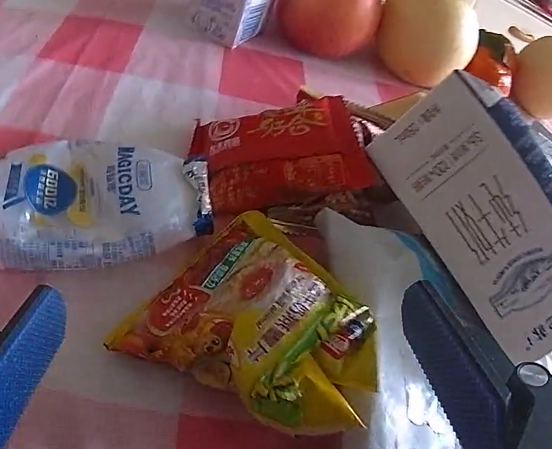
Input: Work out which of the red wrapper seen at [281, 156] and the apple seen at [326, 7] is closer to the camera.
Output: The red wrapper sits closer.
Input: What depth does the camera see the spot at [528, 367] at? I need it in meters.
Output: Around 0.075m.
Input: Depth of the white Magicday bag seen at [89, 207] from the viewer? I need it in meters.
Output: Estimated at 0.147m.
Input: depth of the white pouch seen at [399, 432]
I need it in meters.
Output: Estimated at 0.127m.
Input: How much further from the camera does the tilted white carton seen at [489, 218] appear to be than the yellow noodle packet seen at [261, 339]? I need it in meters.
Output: Around 0.048m deeper.
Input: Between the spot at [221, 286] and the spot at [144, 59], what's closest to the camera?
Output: I'd say the spot at [221, 286].
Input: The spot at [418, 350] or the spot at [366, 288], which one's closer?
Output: The spot at [418, 350] is closest.
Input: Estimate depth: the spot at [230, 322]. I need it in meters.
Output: It's about 0.120m away.
